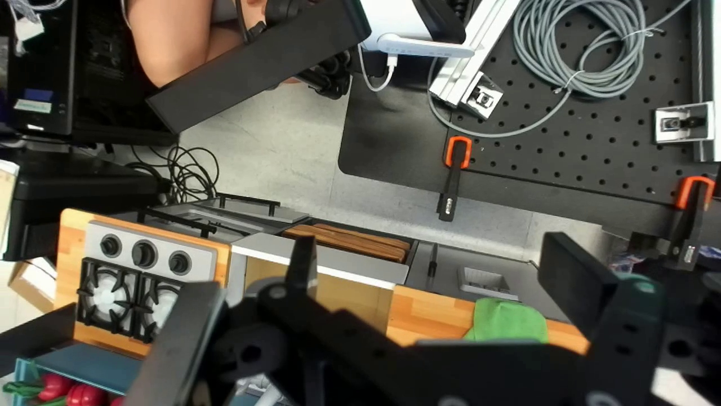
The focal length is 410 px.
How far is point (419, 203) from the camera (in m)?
1.328
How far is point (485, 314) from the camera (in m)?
0.706
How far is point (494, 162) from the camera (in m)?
0.537
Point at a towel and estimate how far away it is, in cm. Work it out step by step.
Location: (504, 325)
Edge pixels: (472, 319), (546, 320)
Apparent span = sqrt((546 - 472)^2 + (320 - 319)^2) = 74 px
Actual span ≈ 11.9 cm
Distance from the camera = focal length * actual span / apparent span = 410 * 11.9 / 74 = 65.9 cm
